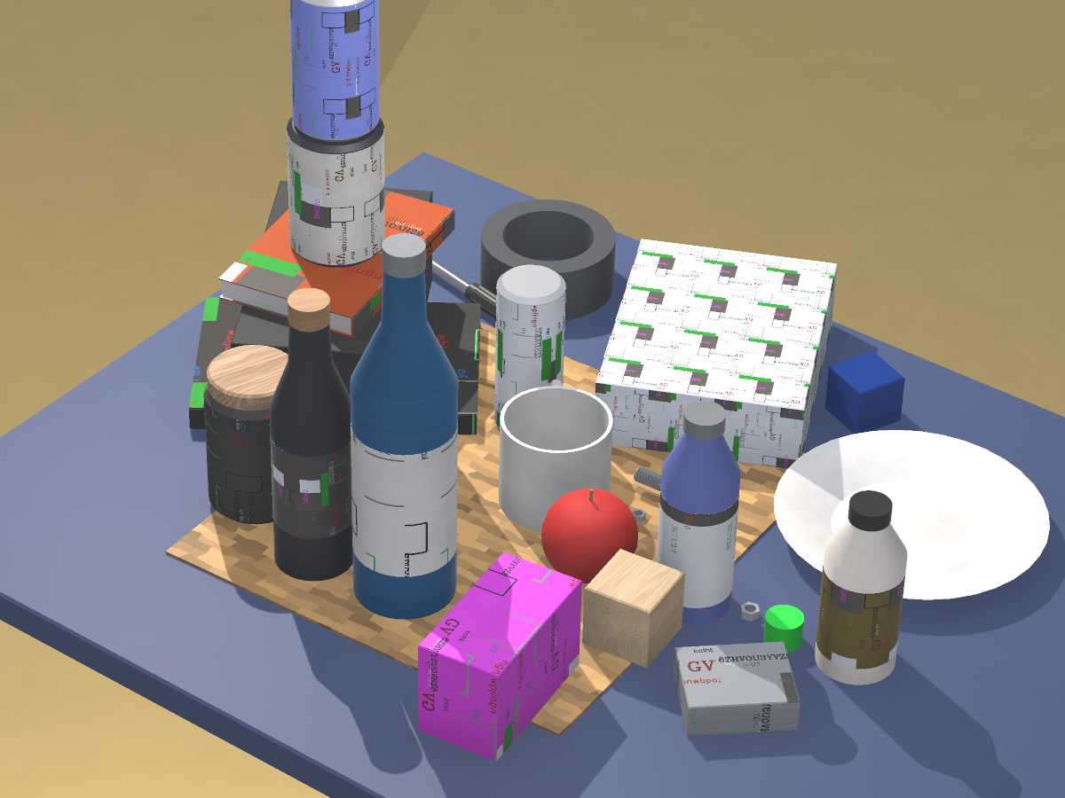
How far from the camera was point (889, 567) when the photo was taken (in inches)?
90.33

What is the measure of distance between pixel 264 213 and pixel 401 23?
526 millimetres

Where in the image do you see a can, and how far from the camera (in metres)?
(528,332), 2.510 metres

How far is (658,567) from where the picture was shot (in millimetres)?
2365

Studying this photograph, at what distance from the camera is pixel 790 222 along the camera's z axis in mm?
4271

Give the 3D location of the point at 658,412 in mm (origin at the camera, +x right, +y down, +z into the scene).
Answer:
(97, 11, 2543)

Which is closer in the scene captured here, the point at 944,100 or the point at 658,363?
the point at 658,363

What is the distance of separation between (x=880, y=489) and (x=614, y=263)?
1.120ft

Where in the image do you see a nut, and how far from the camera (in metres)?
[750, 611], 2.413 metres

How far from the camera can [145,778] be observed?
3392 mm

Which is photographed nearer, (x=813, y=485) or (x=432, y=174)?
(x=813, y=485)

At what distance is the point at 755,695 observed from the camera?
2297mm

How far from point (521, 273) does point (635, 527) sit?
0.770 ft

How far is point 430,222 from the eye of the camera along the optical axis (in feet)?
8.50

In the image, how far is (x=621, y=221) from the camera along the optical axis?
426.5 cm

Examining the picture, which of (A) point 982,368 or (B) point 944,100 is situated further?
(B) point 944,100

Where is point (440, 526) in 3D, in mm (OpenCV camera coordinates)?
(-66, 91, 2357)

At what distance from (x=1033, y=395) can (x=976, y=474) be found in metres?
1.47

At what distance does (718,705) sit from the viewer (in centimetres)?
228.8
